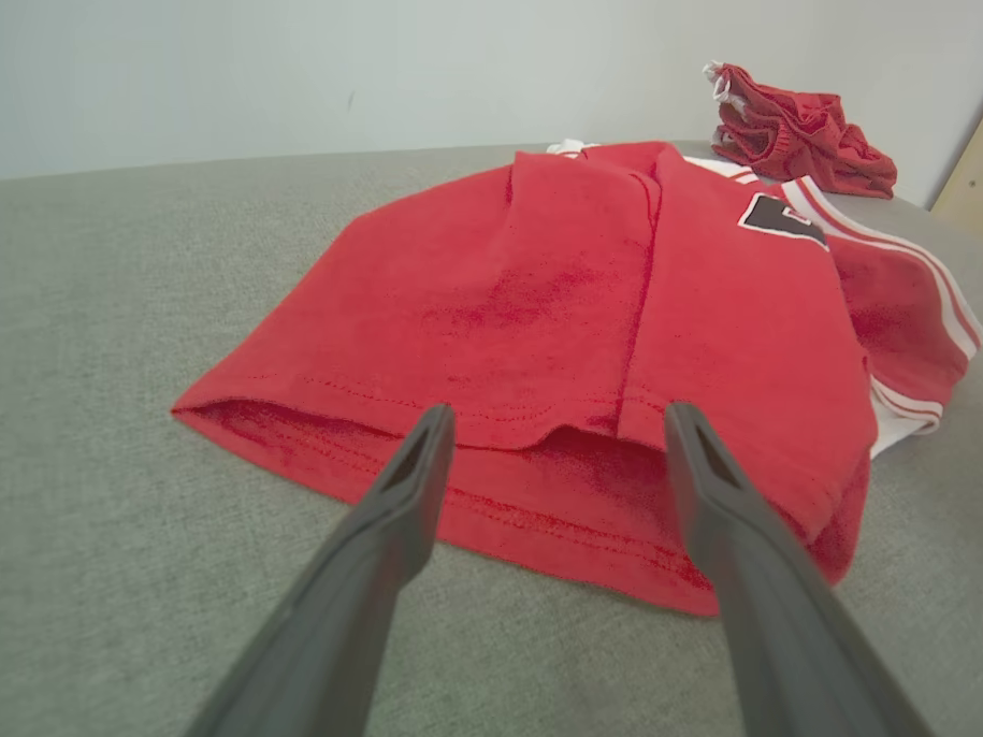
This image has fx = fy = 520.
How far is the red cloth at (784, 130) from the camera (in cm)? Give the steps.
Real size ≈ 16.3 cm
Opposite edges: (718, 111), (892, 163)
Size in pixels = √((892 − 718)² + (163 − 111)²) = 182 px
Depth = focal length × real size ÷ size in pixels = 520 × 16.3 ÷ 182 = 46.6 cm
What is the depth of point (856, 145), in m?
0.454
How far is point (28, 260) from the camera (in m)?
0.211
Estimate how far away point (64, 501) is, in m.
0.143
